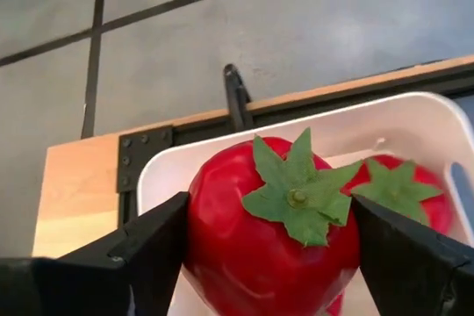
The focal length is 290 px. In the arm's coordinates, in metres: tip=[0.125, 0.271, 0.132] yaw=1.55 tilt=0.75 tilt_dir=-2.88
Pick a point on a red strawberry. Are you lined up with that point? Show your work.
Red strawberry: at (264, 229)
Where the gripper would land, going straight down: (267, 210)
Gap right in the image ≈ 0.003 m
Gap up in the image ≈ -0.010 m
Image right, in the arm's axes = (cos(yaw), sin(yaw)) = (cos(1.55), sin(1.55)) = (0.021, 1.000)
Image up, in the arm's axes = (-sin(yaw), cos(yaw)) = (-1.000, 0.021)
Move = gap right × image right + gap up × image up = 0.003 × (0.021, 1.000) + (-0.010) × (-1.000, 0.021) = (0.010, 0.003) m
New position = tip + move = (0.125, 0.271) + (0.010, 0.003) = (0.135, 0.274) m
Length of the move = √(0.010² + 0.003²) = 0.010 m
Lined up (within 0.02 m)? 0.010 < 0.02, so yes
